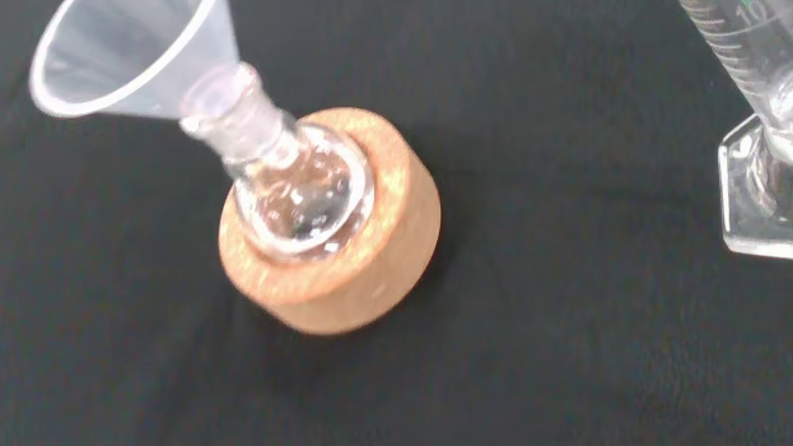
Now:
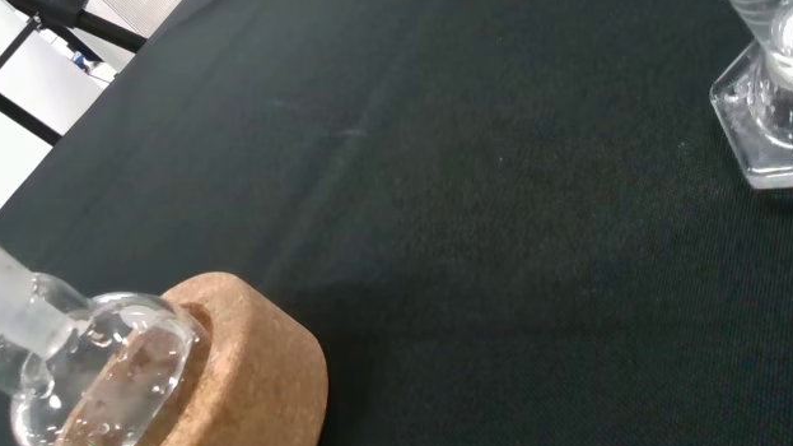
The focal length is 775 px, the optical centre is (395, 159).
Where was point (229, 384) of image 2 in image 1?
[404, 201]
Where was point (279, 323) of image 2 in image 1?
[413, 157]
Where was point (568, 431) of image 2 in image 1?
[628, 256]
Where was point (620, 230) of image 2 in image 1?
[666, 135]
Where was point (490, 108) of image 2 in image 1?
[557, 9]
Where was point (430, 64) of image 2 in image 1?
out of view
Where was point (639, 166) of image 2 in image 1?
[681, 92]
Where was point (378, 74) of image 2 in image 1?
out of view
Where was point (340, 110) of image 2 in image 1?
out of view
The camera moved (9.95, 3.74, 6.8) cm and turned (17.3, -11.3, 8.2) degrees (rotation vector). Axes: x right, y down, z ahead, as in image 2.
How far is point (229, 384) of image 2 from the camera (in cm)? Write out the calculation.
In image 1: (404, 201)
Lens distortion: small
With the camera's turn undone = (404, 201) rotated by (-17.3, 11.3, -8.2) degrees = (590, 438)
Parallax in x = 590 - 229 = 361 px
Pixels from centre = 590 - 395 = 195 px
Depth = (focal length * move right - pixels from centre * move ahead) / parallax = (775 * 9.95 - 195 * 6.8) / 361 = (7711.25 - 1326) / 361 = 6385.25 / 361 = 17.7 cm
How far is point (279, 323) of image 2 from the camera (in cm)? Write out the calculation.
In image 1: (413, 157)
Lens distortion: small
With the camera's turn undone = (413, 157) rotated by (-17.3, 11.3, -8.2) degrees = (591, 387)
Parallax in x = 591 - 279 = 312 px
Pixels from centre = 591 - 395 = 196 px
Depth = (focal length * move right - pixels from centre * move ahead) / parallax = (775 * 9.95 - 196 * 6.8) / 312 = (7711.25 - 1332.8) / 312 = 6378.45 / 312 = 20.4 cm
